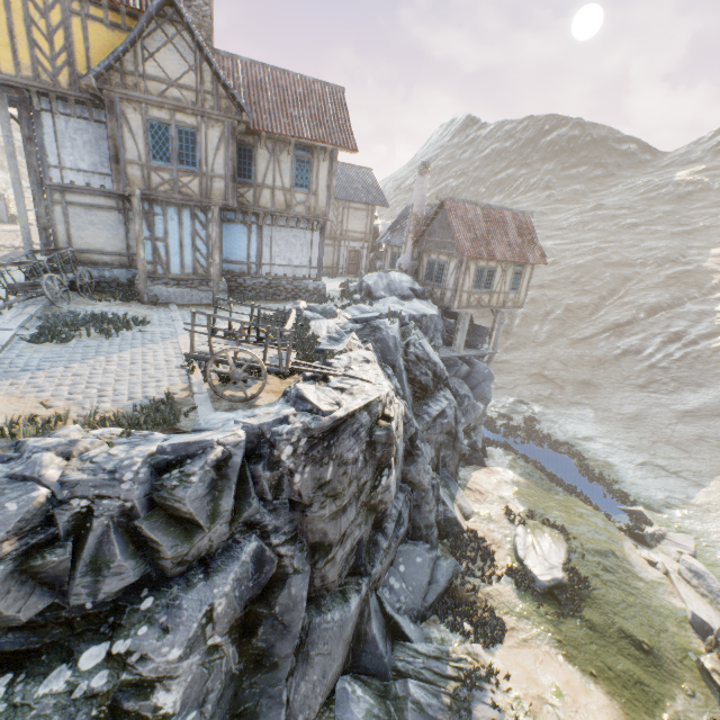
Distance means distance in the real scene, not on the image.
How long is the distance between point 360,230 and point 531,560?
82.3 ft

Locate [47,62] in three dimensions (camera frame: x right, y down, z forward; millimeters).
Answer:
(-10481, -9990, 12086)

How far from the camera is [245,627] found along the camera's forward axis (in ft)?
21.6

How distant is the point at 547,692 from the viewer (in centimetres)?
962

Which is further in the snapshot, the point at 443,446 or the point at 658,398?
the point at 658,398

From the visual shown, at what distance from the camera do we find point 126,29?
41.7 ft

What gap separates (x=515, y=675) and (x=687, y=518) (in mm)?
17058

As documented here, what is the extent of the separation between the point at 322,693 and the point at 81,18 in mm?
20932

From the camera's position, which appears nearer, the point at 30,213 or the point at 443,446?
the point at 443,446

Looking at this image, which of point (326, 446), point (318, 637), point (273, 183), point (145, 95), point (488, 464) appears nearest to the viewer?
point (326, 446)

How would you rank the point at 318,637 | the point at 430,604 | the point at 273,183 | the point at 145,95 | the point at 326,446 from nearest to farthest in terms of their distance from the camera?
the point at 326,446
the point at 318,637
the point at 430,604
the point at 145,95
the point at 273,183

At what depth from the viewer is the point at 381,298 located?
19.7m

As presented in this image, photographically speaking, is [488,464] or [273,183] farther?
[488,464]

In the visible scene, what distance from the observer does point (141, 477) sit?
5.18m

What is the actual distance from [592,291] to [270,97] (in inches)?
1816

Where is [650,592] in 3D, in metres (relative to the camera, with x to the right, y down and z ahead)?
(11.67, 9.32, 14.45)

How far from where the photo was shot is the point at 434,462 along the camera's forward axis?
1559cm

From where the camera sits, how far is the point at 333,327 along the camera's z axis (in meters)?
13.0

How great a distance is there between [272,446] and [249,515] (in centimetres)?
124

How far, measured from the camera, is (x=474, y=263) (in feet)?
68.0

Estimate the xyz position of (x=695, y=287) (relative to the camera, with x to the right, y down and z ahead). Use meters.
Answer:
(39.76, -8.59, 42.62)

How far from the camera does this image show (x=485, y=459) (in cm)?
2280

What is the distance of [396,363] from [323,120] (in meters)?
11.5
